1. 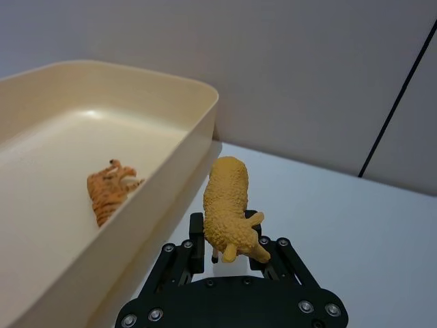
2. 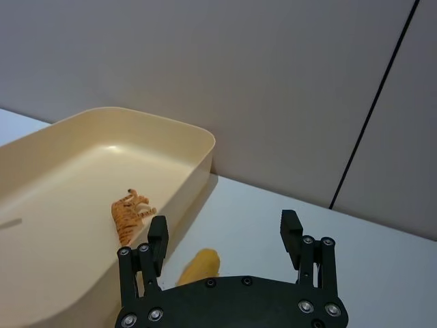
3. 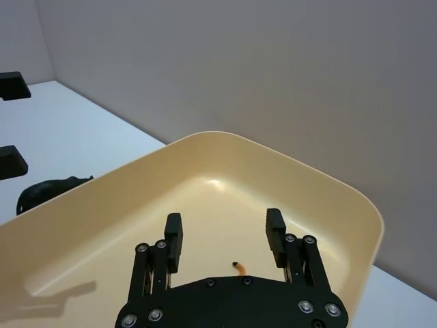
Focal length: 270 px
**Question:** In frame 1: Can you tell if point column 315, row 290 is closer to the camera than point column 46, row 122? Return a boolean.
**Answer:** true

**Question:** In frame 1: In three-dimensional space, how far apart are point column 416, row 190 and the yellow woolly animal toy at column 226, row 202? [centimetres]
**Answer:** 31

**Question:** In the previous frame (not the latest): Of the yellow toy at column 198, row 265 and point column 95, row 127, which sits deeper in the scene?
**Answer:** point column 95, row 127

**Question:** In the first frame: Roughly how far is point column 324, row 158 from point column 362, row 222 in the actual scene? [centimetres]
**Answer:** 10

